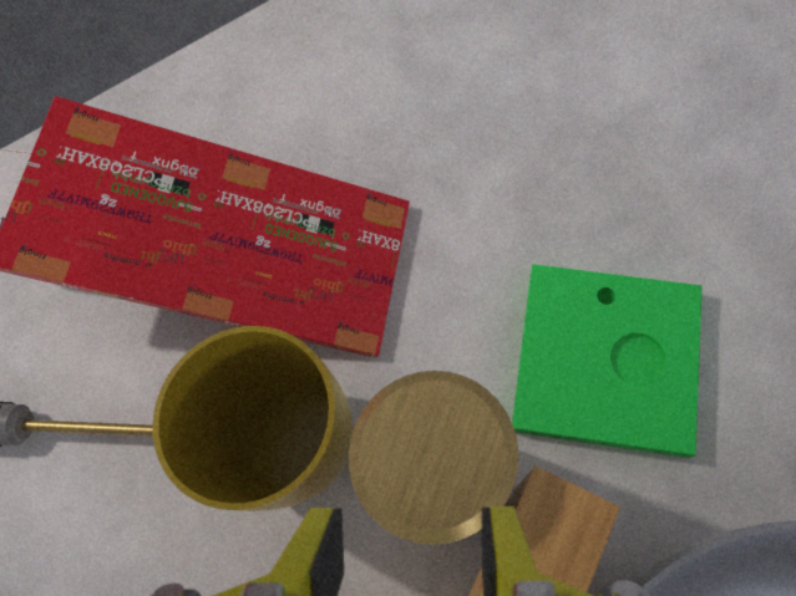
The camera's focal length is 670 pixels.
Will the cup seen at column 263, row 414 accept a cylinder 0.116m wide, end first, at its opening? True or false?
False
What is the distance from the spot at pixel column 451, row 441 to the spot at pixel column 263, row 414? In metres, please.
0.165m
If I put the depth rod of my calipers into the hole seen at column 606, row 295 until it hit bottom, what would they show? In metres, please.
0.010m
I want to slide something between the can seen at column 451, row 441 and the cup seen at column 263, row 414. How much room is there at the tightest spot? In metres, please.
0.016m
